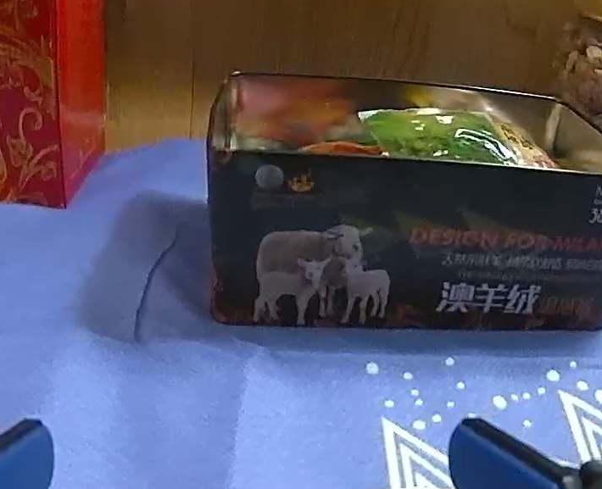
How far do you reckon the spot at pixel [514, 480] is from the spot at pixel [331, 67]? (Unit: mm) 403
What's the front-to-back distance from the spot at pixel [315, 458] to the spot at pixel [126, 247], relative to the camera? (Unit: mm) 105
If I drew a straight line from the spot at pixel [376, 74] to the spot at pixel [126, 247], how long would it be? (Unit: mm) 251
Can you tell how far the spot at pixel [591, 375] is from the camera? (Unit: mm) 263
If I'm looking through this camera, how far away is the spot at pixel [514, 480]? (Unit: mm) 108
